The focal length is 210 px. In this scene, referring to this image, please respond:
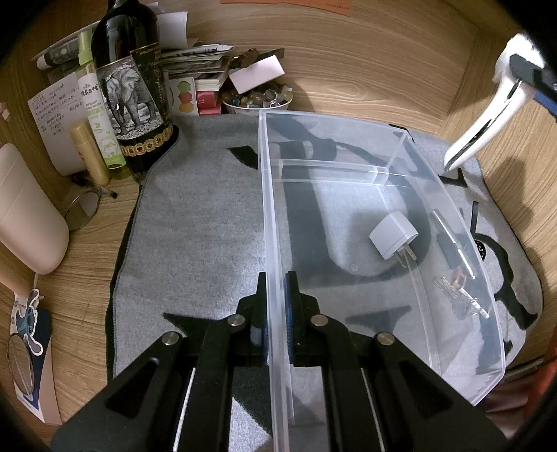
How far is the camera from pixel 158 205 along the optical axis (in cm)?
19.7

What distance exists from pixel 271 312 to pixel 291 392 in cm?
8.7

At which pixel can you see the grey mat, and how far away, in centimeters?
(195, 216), 19.5 centimeters

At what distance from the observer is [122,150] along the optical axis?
0.177 metres

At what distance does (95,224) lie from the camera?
0.621 feet

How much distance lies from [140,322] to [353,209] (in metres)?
0.227

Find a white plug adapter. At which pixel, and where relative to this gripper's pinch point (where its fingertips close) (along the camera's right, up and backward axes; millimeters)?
(392, 238), offset (99, 23, -36)

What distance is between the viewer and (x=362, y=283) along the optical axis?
16.9 cm

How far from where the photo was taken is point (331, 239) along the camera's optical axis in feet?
0.629

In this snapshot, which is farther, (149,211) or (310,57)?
(310,57)

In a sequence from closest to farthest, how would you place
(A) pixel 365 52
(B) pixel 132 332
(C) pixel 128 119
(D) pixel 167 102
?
(B) pixel 132 332 → (C) pixel 128 119 → (D) pixel 167 102 → (A) pixel 365 52

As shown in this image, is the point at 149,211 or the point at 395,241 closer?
the point at 395,241

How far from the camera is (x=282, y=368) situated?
6.9 cm

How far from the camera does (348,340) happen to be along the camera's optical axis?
64 mm

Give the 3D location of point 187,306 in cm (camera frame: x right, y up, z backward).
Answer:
(-7.0, -6.2, -14.7)

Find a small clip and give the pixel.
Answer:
[456,296]

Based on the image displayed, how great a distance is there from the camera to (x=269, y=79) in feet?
0.812

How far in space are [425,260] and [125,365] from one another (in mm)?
283

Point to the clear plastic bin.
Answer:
[383,216]

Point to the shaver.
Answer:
[487,115]

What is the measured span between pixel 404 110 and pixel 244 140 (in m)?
0.373

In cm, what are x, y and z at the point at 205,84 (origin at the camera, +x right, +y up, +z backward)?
(-9.1, 17.5, -21.3)
